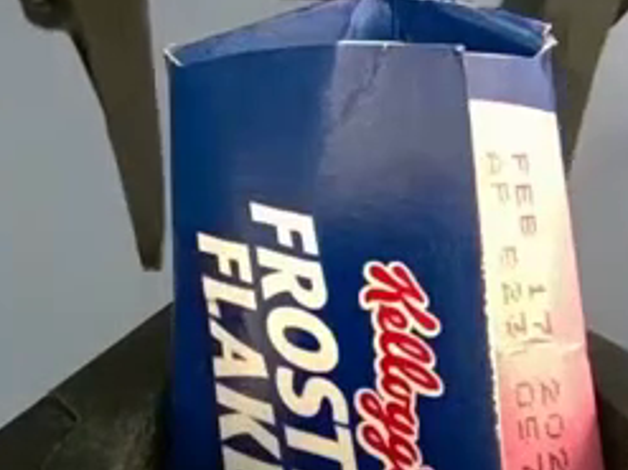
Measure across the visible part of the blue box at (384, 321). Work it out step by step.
Real size ≈ 3.7 cm
Edge pixels: (176, 321), (580, 321)
Size in pixels = 580 − 176 = 404 px
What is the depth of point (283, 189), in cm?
7.4
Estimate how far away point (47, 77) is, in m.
0.448
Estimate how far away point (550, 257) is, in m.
0.074
